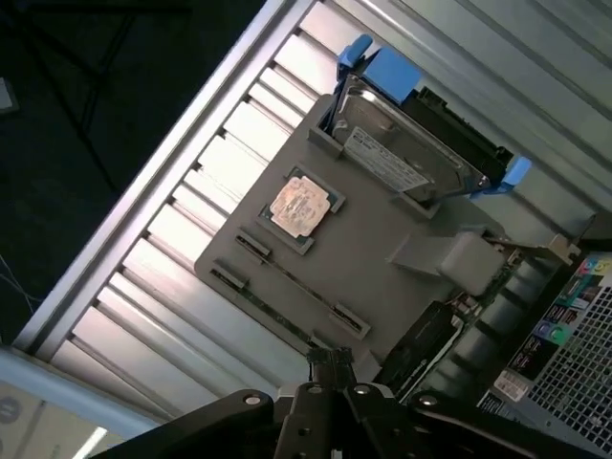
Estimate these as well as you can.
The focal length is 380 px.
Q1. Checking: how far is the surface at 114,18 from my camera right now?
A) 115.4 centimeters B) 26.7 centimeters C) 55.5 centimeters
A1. A

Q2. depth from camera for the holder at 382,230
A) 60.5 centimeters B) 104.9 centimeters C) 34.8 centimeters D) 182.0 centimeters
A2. C

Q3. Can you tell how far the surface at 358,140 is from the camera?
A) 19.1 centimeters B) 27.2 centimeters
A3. B

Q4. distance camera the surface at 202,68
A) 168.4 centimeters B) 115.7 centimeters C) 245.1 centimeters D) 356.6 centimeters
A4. B

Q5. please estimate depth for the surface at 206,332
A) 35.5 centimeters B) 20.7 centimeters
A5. A

